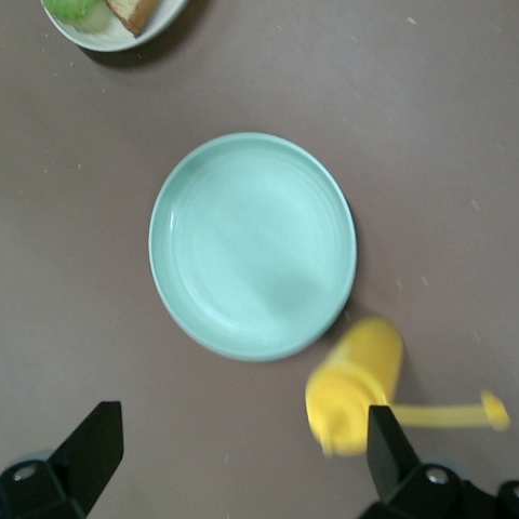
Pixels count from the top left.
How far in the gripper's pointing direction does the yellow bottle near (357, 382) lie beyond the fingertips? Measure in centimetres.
Something like 6.4 cm.
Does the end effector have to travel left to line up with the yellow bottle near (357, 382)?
no
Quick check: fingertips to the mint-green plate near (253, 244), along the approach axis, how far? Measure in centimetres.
23.3 cm in the pointing direction.
